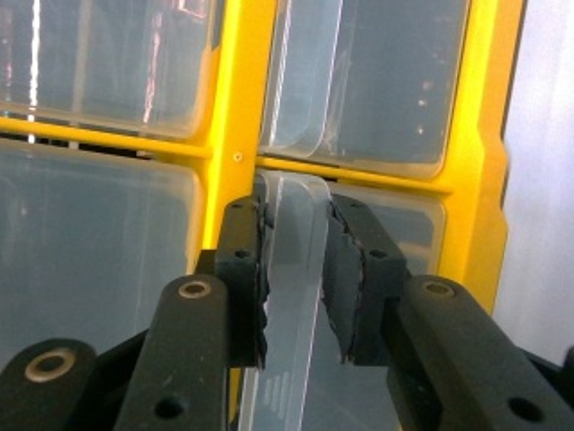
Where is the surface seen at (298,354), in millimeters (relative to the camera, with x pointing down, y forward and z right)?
(34, 96, 3)

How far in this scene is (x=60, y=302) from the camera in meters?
0.077

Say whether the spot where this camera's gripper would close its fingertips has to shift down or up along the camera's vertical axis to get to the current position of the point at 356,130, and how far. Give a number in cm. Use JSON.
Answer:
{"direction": "up", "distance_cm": 3.1}

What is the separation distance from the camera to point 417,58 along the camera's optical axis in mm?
136

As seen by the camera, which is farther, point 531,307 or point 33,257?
point 531,307

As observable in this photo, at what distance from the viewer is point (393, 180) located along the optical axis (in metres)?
0.122

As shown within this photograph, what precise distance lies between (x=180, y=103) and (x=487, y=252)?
4.78 inches

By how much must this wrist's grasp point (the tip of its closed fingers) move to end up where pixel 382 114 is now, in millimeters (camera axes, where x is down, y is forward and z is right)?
(-40, 13, 30)

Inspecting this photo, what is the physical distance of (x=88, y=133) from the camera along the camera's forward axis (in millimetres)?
73

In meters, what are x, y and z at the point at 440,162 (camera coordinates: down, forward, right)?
(-0.020, 0.149, 0.057)

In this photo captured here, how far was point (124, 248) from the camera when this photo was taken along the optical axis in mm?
81

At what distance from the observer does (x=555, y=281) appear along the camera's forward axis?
0.142m

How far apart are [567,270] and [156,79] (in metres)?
0.144

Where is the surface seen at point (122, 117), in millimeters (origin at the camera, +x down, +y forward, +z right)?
(-20, 78, -34)

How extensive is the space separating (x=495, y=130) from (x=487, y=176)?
0.019 meters

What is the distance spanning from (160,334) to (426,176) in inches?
4.62

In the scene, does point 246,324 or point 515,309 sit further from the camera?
point 515,309

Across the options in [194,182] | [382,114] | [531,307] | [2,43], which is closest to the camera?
[2,43]

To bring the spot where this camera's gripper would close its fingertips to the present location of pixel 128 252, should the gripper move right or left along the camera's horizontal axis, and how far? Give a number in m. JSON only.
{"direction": "left", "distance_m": 0.035}

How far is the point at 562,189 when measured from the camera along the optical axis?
14.2 centimetres

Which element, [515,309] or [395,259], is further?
[515,309]

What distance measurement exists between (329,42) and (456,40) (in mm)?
67

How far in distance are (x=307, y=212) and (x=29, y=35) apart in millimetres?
67

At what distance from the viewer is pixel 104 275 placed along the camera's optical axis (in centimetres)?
8.0

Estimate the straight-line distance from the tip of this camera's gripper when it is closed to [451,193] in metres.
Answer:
0.071

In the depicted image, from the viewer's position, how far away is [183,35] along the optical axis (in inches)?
3.78

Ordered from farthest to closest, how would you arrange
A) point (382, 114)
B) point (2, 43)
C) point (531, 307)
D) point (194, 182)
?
point (531, 307), point (382, 114), point (194, 182), point (2, 43)
